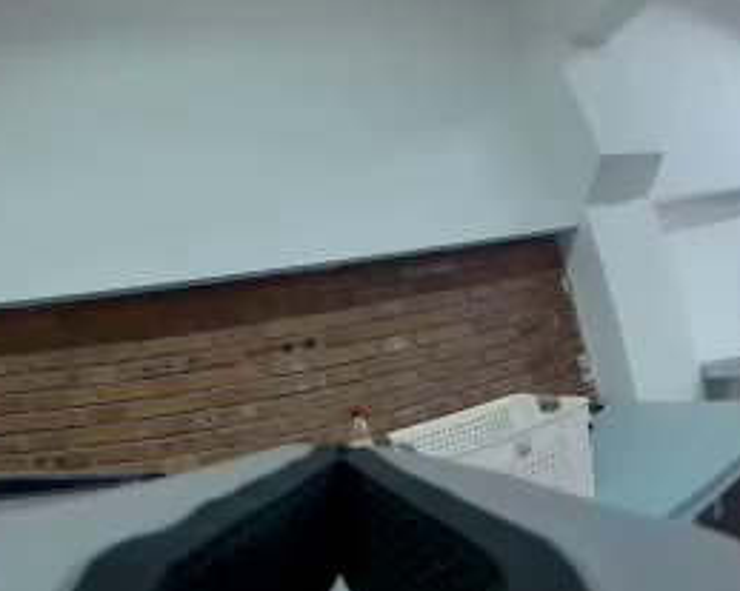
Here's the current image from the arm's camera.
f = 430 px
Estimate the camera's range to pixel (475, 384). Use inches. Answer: About 58.7 inches.
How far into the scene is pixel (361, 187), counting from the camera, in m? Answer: 1.336 meters, roughly.
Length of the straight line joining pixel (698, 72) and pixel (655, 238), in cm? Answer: That's roughly 152.2 centimeters.
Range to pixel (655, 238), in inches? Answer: That's 63.9 inches.
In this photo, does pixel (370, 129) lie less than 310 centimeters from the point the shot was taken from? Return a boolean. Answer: true
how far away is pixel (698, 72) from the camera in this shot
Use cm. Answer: 214.7 centimeters or so.
